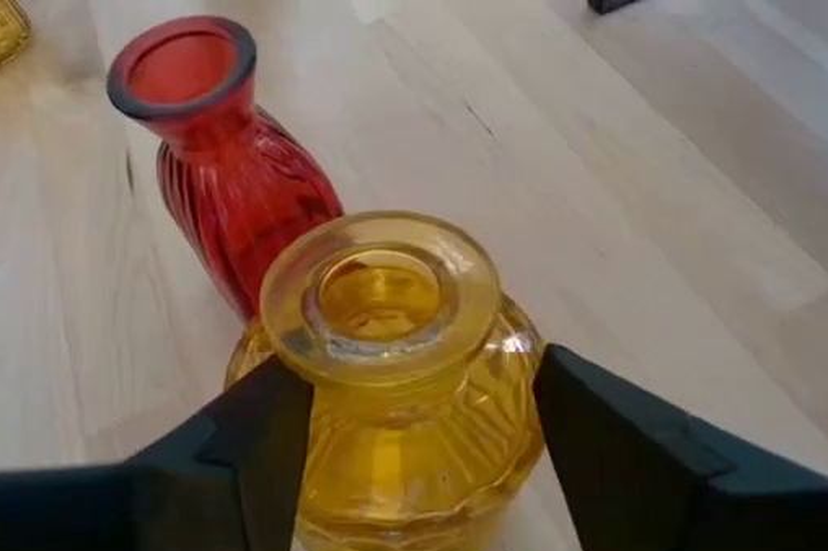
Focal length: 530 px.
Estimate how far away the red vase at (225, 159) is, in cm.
15.3
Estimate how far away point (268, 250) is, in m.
0.16
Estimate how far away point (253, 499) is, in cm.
6.7
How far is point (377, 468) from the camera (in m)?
0.10
